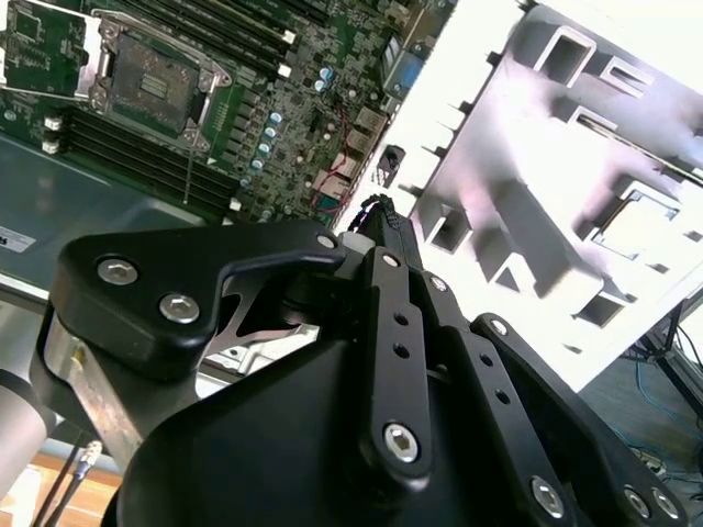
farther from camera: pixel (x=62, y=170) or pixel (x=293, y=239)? Pixel (x=62, y=170).
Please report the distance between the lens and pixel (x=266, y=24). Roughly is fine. About 30 centimetres.
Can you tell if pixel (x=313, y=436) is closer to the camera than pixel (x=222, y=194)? Yes.
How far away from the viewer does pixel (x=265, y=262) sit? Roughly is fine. About 10 centimetres.
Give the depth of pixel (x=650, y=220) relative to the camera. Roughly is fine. About 37 centimetres.
